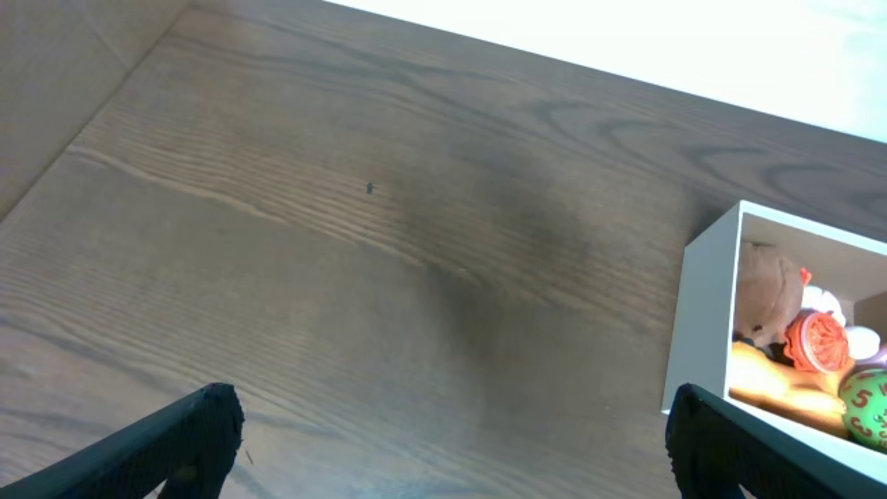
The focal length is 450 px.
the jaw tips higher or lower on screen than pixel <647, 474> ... Higher.
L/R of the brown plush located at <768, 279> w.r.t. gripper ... Right.
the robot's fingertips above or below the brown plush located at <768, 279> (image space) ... Below.
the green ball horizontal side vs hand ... Right.
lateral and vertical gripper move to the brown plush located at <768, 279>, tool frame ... Right 11.0 in, down 4.8 in.
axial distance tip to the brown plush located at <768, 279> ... 10.5 in.
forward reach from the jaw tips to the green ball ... 8.1 in.
